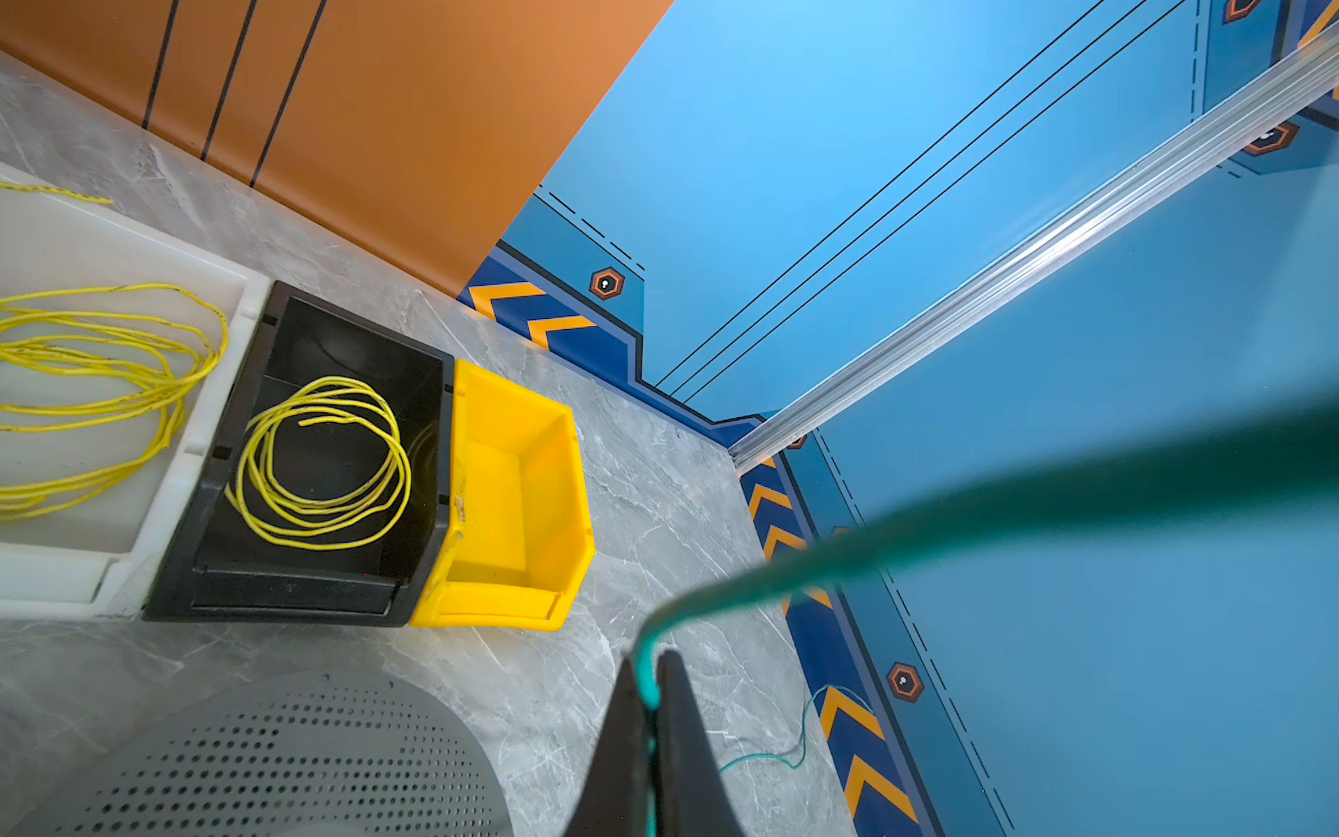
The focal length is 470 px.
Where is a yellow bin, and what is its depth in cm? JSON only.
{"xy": [507, 507], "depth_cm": 43.6}
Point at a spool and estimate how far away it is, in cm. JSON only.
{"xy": [290, 762], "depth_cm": 20.2}
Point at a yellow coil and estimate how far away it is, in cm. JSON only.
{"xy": [327, 464], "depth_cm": 33.6}
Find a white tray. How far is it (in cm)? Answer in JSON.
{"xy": [180, 464], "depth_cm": 21.5}
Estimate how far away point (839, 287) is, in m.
0.685
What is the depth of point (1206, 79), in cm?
55.7
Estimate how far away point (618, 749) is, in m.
0.068
